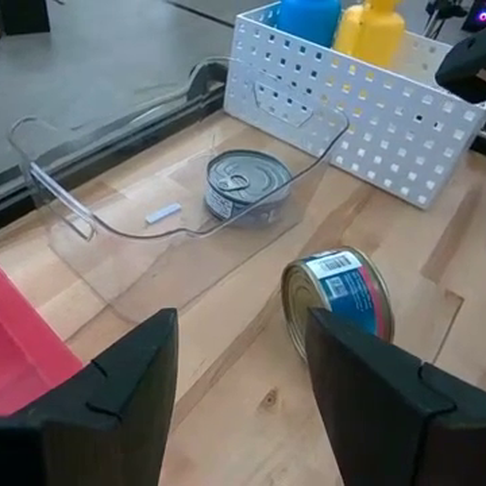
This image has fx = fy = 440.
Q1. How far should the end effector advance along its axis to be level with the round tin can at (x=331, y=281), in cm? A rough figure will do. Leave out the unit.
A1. 16

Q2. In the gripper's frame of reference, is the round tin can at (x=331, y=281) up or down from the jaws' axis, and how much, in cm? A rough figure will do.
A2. down by 6

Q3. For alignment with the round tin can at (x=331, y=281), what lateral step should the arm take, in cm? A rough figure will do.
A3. right by 7

